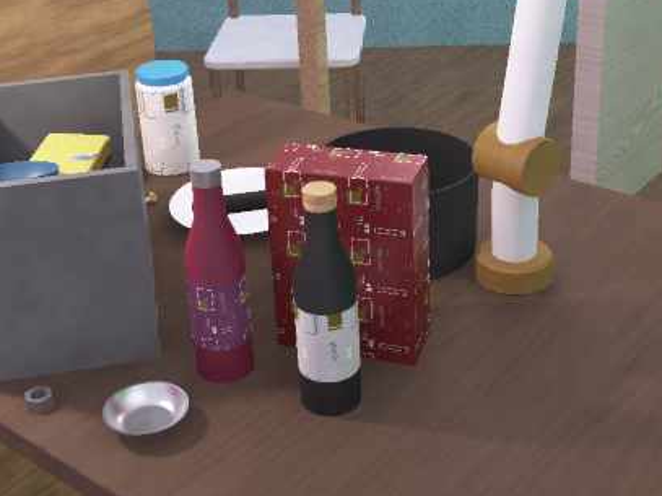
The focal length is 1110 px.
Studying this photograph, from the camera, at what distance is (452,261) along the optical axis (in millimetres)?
1302

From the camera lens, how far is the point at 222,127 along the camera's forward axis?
1727 mm

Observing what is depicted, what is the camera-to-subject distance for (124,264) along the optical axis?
112.5 centimetres

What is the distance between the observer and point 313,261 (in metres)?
1.02

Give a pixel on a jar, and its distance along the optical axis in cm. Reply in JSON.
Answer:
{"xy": [166, 117], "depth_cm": 152.5}

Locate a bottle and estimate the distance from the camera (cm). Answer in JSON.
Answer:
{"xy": [326, 309], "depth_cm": 102.7}

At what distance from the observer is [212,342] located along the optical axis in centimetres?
111.7

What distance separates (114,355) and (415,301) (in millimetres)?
322

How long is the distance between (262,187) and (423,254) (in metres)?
0.44

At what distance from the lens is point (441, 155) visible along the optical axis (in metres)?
1.40

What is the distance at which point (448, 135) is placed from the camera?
137.9 centimetres

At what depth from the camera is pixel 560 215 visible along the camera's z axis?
1.42 metres

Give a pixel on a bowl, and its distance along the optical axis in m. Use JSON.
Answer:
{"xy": [145, 408], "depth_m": 1.103}

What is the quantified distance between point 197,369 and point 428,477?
28.1 cm

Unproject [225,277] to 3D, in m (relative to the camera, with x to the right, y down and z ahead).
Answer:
(-0.103, 0.028, 1.083)

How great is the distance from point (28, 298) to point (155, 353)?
0.15 metres

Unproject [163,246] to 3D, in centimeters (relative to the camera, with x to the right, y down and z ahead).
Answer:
(-21.2, -0.2, 139.9)
